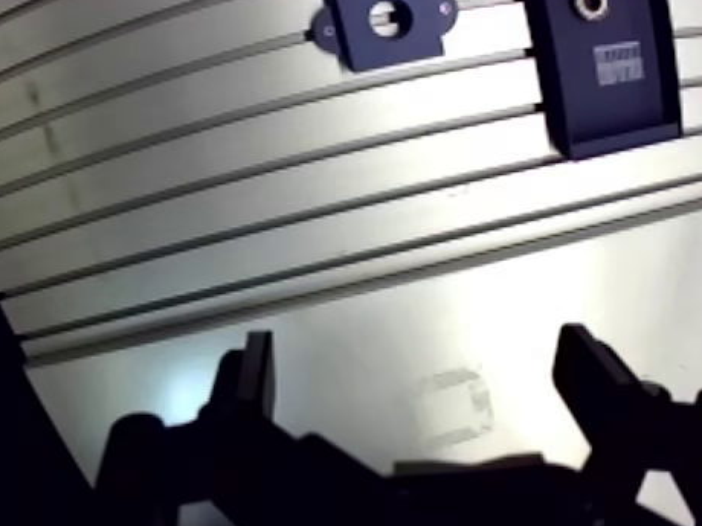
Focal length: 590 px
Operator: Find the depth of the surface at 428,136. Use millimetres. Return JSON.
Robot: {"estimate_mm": 491}
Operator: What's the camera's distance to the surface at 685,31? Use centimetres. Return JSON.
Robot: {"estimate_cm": 47.3}
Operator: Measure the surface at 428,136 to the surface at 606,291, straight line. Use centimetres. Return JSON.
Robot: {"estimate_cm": 24.7}
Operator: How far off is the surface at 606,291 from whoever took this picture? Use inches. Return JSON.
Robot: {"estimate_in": 22.0}
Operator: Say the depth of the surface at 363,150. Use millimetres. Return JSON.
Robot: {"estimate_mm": 490}
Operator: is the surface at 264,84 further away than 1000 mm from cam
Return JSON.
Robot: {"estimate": false}
